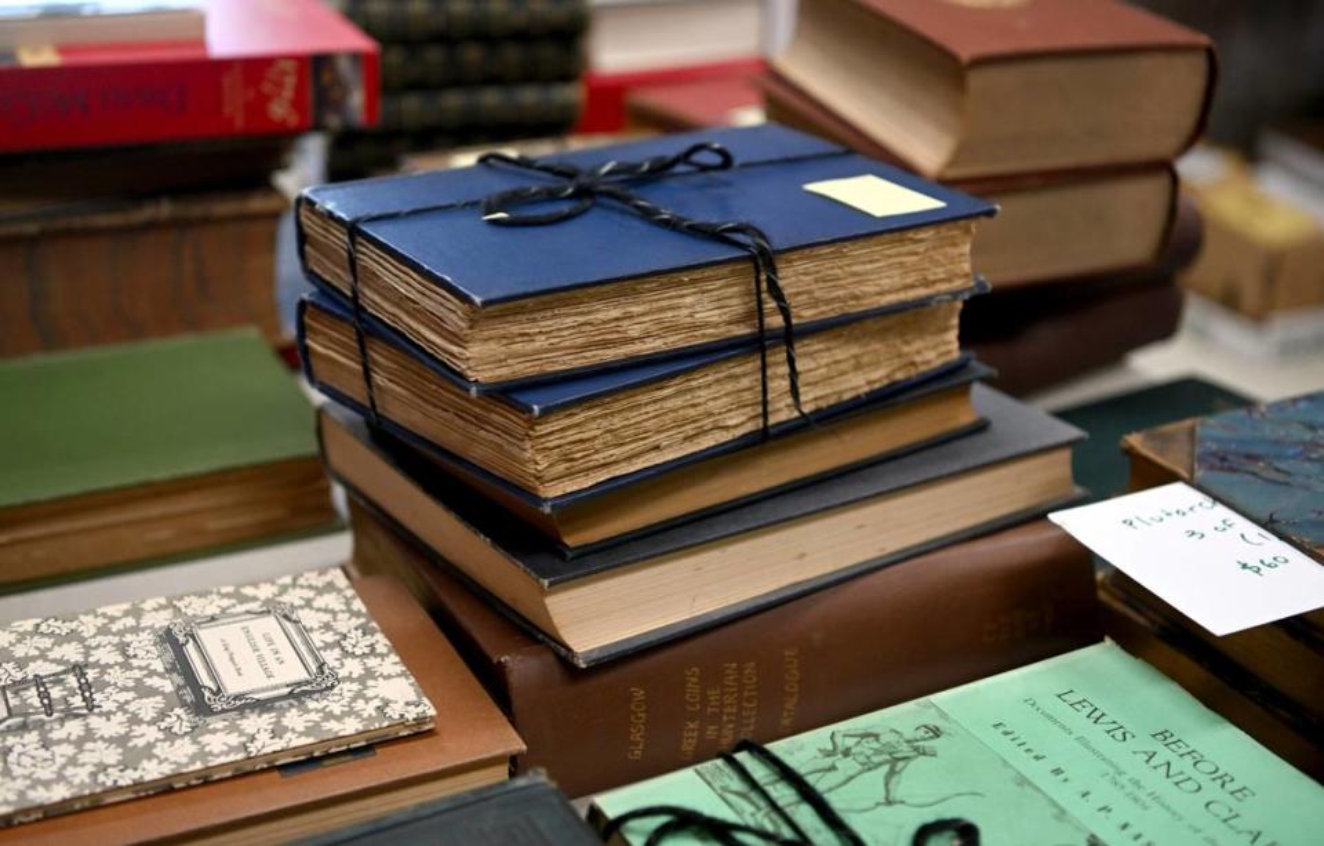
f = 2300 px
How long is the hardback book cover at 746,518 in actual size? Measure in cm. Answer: 25.1
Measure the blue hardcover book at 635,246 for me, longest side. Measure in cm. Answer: 23.1
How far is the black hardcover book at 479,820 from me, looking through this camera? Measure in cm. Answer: 66.5
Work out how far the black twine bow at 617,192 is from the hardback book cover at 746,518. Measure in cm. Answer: 12.2
